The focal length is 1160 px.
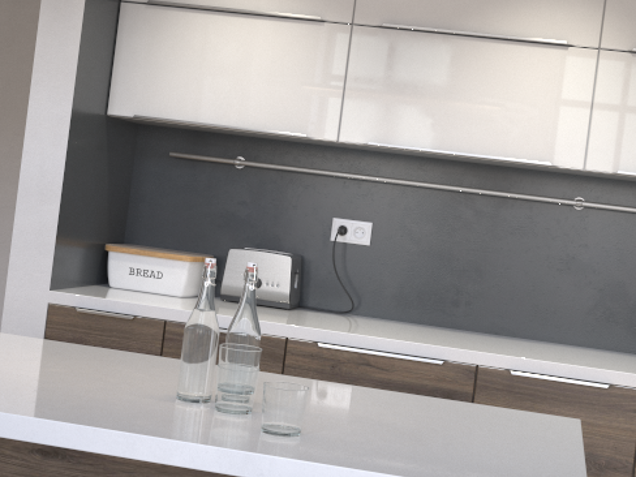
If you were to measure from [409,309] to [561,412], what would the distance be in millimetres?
847

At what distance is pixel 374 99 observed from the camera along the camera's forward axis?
386cm

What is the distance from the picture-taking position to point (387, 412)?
228 cm

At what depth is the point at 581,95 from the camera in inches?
146

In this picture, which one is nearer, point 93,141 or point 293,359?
point 293,359

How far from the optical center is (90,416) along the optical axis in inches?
76.0

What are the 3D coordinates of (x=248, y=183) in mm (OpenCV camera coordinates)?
(-256, -205, 4280)

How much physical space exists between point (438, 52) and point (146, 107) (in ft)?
3.37

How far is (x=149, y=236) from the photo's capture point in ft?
14.3

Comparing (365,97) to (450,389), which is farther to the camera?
(365,97)

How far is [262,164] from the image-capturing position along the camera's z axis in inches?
166

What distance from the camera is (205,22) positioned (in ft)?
13.0

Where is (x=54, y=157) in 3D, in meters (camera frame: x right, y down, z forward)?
(-0.85, -0.26, 3.79)

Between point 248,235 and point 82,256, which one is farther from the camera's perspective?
point 248,235

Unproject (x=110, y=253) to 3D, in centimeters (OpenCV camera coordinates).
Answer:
(-73, 5, 412)

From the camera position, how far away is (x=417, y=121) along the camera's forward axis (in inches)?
151

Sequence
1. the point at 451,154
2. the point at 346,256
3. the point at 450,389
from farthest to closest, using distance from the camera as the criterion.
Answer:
1. the point at 346,256
2. the point at 451,154
3. the point at 450,389

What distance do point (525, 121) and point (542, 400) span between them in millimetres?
916

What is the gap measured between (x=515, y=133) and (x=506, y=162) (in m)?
0.10

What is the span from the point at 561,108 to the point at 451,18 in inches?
18.5

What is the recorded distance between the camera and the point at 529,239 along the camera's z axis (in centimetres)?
407

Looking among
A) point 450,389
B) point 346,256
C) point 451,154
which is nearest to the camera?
point 450,389

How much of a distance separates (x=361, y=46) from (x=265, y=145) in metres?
0.60
